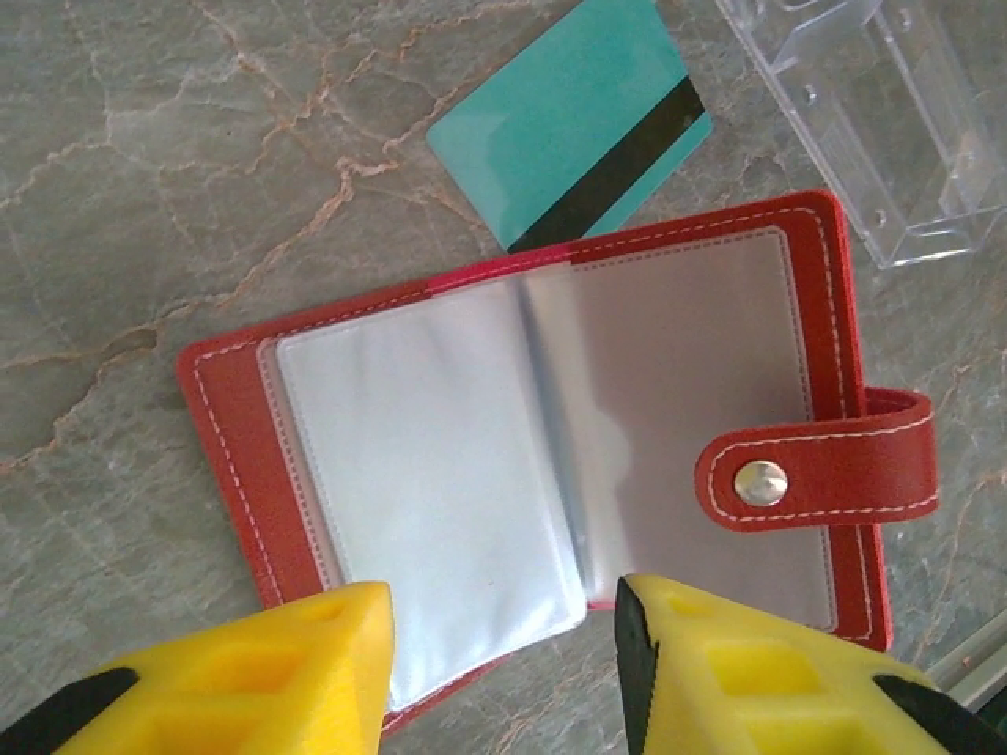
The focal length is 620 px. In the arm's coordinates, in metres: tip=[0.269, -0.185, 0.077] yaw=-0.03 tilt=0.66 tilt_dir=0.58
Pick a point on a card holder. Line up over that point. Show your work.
Card holder: pixel (535, 425)
Where the gripper would land: (375, 515)
Error right in the image ≈ 0.042 m
Error up in the image ≈ 0.016 m
Image right, in the arm's axes = (cos(yaw), sin(yaw)) = (cos(-0.03), sin(-0.03)) = (1.000, -0.030)
Image up, in the arm's axes = (-sin(yaw), cos(yaw)) = (0.030, 1.000)
Move = error right · image right + error up · image up = 0.042 · (1.000, -0.030) + 0.016 · (0.030, 1.000) = (0.042, 0.015) m
Target = tip + move = (0.269, -0.185) + (0.042, 0.015) = (0.311, -0.170) m
Length of the move = √(0.042² + 0.015²) = 0.045 m
Lined up before moving (within 0.02 m)? 0.045 ≥ 0.02, so no
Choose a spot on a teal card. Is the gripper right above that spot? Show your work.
Teal card: pixel (575, 126)
Where the gripper would land: (375, 515)
Error right in the image ≈ 0.063 m
Error up in the image ≈ 0.096 m
Image right, in the arm's axes = (cos(yaw), sin(yaw)) = (cos(-0.03), sin(-0.03)) = (1.000, -0.030)
Image up, in the arm's axes = (-sin(yaw), cos(yaw)) = (0.030, 1.000)
Move = error right · image right + error up · image up = 0.063 · (1.000, -0.030) + 0.096 · (0.030, 1.000) = (0.066, 0.094) m
Target = tip + move = (0.269, -0.185) + (0.066, 0.094) = (0.335, -0.091) m
Length of the move = √(0.066² + 0.094²) = 0.115 m
Lined up (within 0.02 m)? 0.115 ≥ 0.02, so no
